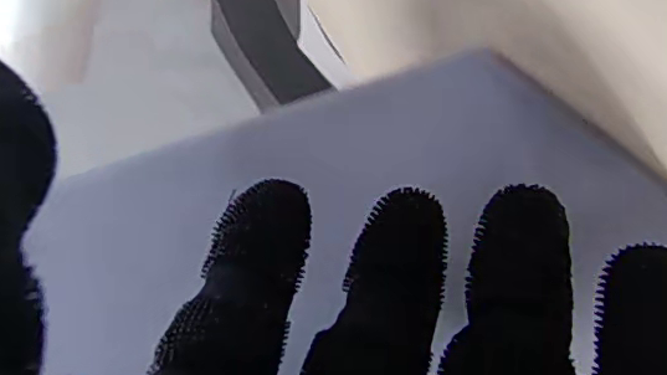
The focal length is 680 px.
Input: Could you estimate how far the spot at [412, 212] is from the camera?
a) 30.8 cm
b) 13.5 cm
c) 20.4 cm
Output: b
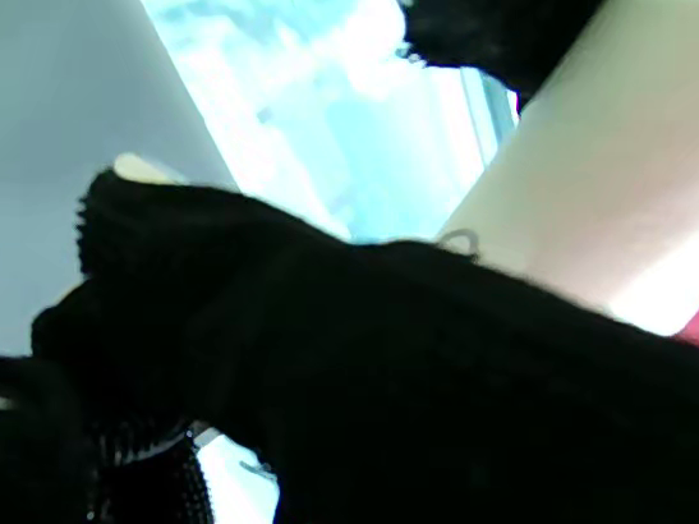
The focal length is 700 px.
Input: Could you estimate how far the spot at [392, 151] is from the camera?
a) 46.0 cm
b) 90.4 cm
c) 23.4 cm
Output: b
